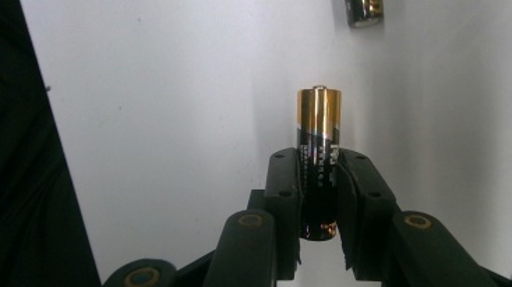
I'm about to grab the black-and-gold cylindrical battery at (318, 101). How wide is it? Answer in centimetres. Approximately 1.2 centimetres.
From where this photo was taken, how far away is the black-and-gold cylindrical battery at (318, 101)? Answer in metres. I'd say 0.096 metres.
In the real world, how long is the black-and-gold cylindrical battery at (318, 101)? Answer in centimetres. Approximately 5.2 centimetres.
